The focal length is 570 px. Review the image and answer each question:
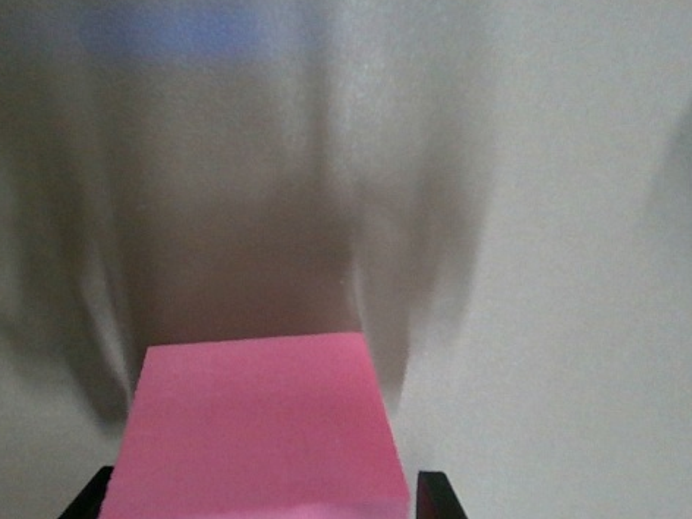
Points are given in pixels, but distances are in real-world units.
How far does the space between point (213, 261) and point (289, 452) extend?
0.175 feet

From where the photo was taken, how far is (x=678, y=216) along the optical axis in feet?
0.514

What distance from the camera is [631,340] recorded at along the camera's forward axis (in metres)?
0.173

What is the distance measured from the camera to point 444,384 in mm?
170

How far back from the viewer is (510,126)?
0.456ft

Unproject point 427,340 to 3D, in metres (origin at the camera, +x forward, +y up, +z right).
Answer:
(0.162, -0.023, 0.023)

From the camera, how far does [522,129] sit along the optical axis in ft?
0.459

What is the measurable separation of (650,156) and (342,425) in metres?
0.102

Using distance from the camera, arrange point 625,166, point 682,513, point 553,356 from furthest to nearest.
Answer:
point 682,513, point 553,356, point 625,166

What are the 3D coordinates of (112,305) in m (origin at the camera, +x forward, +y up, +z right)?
(0.143, -0.012, -0.061)

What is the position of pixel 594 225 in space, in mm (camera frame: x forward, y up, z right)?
(154, 9, 65)

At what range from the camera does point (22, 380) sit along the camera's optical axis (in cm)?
14.9

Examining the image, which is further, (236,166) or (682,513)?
(682,513)

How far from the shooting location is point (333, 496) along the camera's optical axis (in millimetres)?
104

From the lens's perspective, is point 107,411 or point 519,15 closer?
point 519,15

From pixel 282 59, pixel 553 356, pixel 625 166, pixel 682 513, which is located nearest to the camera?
pixel 282 59

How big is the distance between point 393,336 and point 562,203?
0.184 ft

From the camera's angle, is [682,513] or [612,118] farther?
[682,513]

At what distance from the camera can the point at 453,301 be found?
158mm

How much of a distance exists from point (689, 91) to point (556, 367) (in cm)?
8.1

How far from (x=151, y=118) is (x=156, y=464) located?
0.075 meters

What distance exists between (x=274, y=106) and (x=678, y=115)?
0.097m

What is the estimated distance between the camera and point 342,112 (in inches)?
5.18
